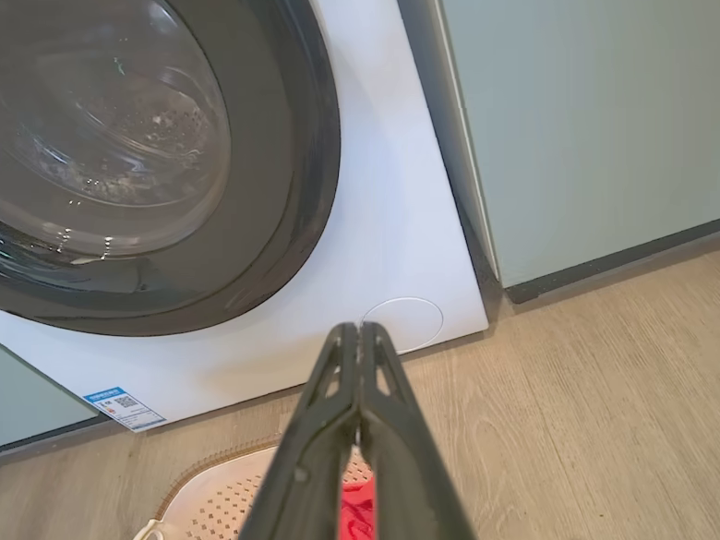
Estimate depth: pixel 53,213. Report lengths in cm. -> 48cm
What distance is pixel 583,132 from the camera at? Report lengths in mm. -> 469mm
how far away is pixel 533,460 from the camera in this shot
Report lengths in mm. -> 528mm
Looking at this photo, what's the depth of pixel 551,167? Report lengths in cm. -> 49cm
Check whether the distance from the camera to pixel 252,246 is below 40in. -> yep
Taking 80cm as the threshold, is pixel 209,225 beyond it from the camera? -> nope
